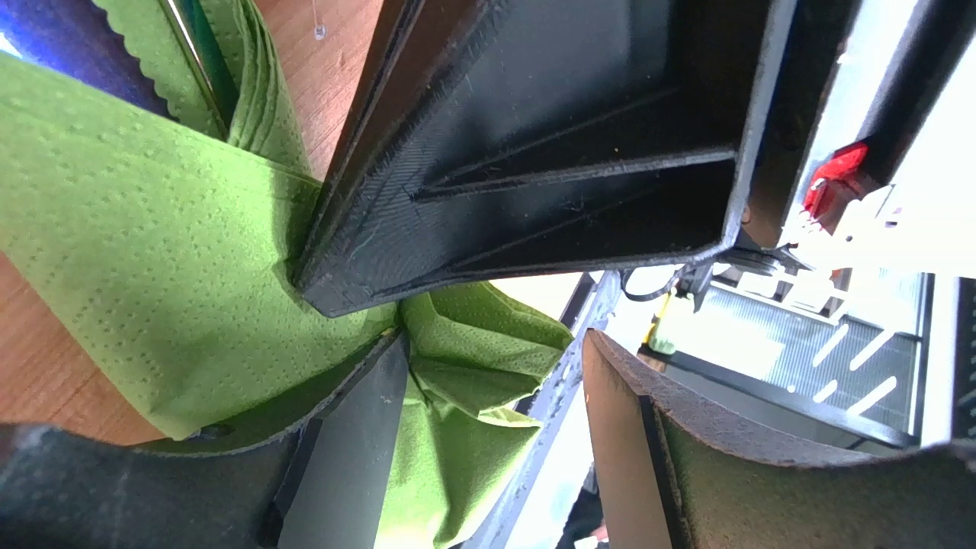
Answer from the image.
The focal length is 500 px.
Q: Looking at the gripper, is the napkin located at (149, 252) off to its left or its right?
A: left
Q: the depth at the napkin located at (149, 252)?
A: 7.1 centimetres
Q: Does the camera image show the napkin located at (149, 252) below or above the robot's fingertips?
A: above
